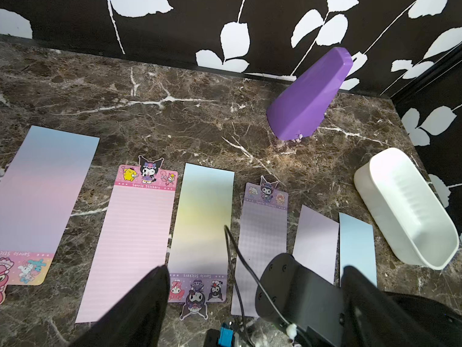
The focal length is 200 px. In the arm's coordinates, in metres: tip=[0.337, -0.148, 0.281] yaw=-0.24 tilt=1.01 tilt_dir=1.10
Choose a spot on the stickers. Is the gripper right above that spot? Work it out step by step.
Stickers: at (133, 244)
Going straight down, the gripper lands at: (190, 277)
Gap right in the image ~ -0.090 m
Gap up in the image ~ 0.042 m
Image right, in the arm's axes = (cos(yaw), sin(yaw)) = (cos(-0.24), sin(-0.24)) = (0.971, -0.238)
Image up, in the arm's axes = (-sin(yaw), cos(yaw)) = (0.238, 0.971)
Move = gap right * image right + gap up * image up = -0.090 * (0.971, -0.238) + 0.042 * (0.238, 0.971) = (-0.077, 0.062) m
Goal = tip + move = (0.337, -0.148) + (-0.077, 0.062) = (0.260, -0.086) m
Length of the move = sqrt((-0.077)**2 + 0.062**2) = 0.099 m
Lined up (within 0.02 m)? 0.099 >= 0.02, so no
